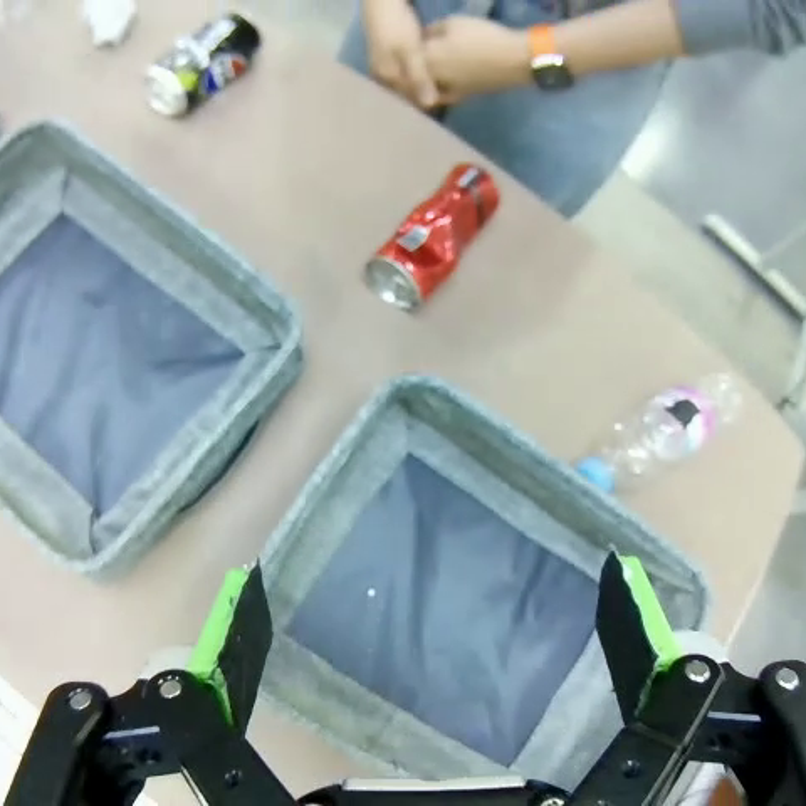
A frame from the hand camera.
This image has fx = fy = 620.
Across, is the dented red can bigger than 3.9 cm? Yes.
